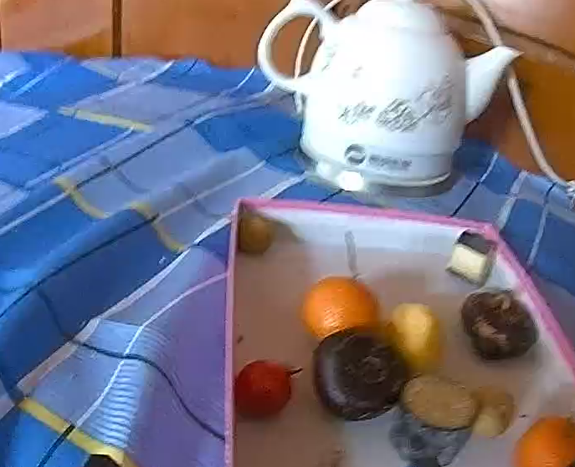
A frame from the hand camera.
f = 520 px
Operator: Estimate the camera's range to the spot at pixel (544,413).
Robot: About 25 centimetres.
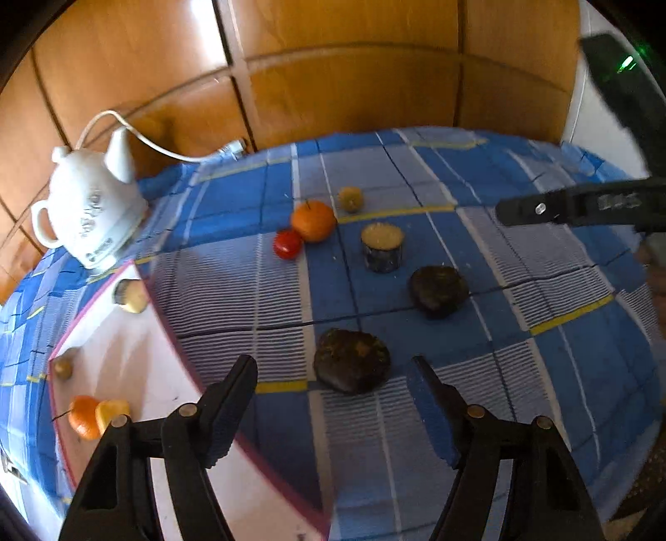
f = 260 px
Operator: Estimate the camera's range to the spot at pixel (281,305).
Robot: About 20 centimetres.
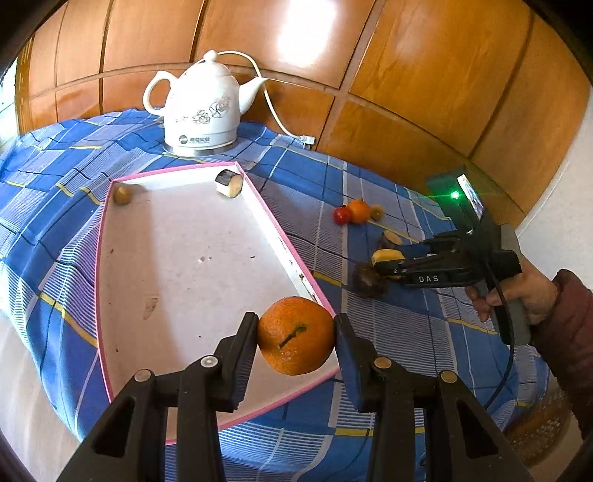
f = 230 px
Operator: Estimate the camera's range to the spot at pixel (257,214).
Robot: About 27 centimetres.
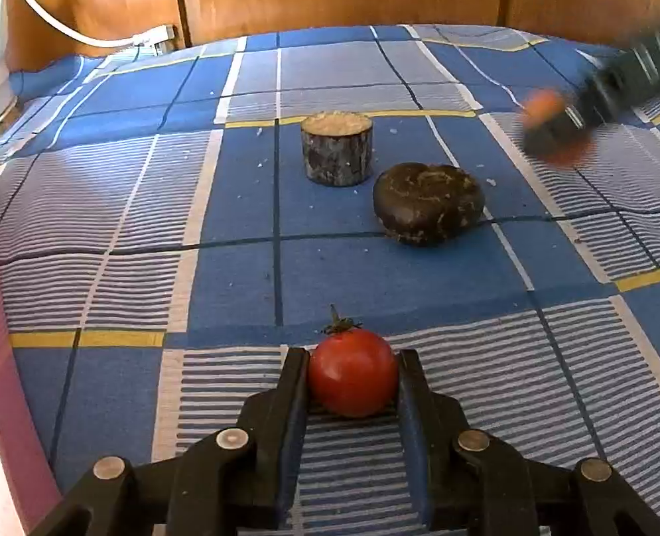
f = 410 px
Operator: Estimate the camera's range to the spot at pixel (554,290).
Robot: About 14 centimetres.
